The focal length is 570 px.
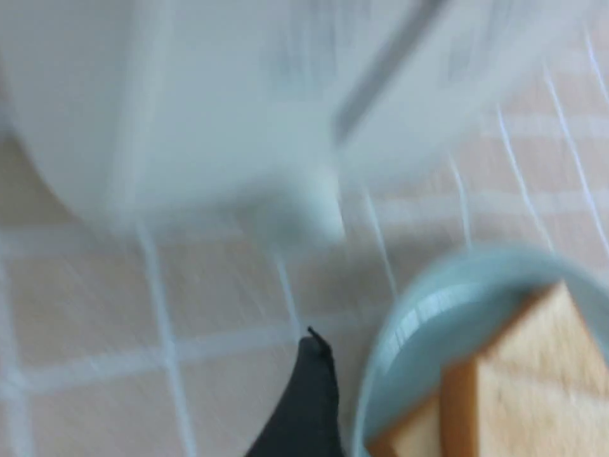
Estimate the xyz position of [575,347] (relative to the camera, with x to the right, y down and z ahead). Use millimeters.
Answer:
(123, 54, 266)

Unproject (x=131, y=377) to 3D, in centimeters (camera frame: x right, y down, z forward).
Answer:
(-5.7, 4.9, 18.5)

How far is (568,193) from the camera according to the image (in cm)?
33.6

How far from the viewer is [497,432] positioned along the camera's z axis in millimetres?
203

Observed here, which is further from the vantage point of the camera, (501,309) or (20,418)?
(501,309)

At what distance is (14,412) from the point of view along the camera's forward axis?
0.545ft

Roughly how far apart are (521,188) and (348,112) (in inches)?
8.04

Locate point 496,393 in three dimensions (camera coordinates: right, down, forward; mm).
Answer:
(69, 59, 209)

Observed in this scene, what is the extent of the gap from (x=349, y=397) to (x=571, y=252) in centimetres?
17.0

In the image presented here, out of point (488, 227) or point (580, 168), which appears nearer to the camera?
point (488, 227)

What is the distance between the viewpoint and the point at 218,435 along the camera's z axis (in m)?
0.194

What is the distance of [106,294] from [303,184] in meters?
0.078

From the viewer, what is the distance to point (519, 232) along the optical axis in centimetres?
30.3

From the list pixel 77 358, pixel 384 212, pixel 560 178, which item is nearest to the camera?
pixel 77 358

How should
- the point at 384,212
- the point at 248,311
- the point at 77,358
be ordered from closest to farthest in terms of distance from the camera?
the point at 77,358 < the point at 248,311 < the point at 384,212

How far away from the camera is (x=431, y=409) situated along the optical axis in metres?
0.218

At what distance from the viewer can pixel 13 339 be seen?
171 millimetres

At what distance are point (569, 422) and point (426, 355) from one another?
5.7 cm

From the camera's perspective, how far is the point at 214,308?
20.7 centimetres

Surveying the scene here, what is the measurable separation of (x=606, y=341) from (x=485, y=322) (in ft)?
0.281

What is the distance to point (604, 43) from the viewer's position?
41.2 centimetres

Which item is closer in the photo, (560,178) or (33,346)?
(33,346)

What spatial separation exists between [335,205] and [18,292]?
0.102 m
